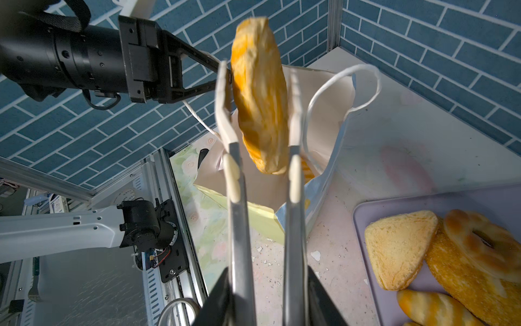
| end effector tip to the triangular slice near 399,237 distance (m) | 0.34 |
| finger-to-tray near 369,212 gap (m) | 0.38 |
